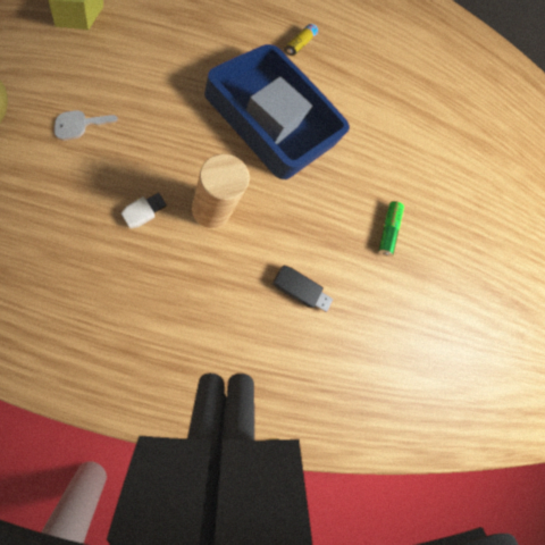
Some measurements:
Input: The distance from the gripper fingertips to the tray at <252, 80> is what, in cm? Just the number.
Output: 28.7
Input: In the photo, does the plug at <143, 210> appear to the left of the hand?
Output: Yes
Input: The battery at <391, 228>: nearer than 60 cm to the end effector's fingertips?
Output: Yes
Input: What would it take, sideways and vertically, for the arm to point at the cylinder, in cm?
Output: left: 1.2; up: 4.8
Input: Which side of the fingers is the key on, and how far over, in cm?
Output: left: 13.6
Input: how much the gripper must go left-right, up-down and front-back for touching the cube at <278, 109>, in cm?
Output: right: 2.7; up: 10.1; forward: 19.8
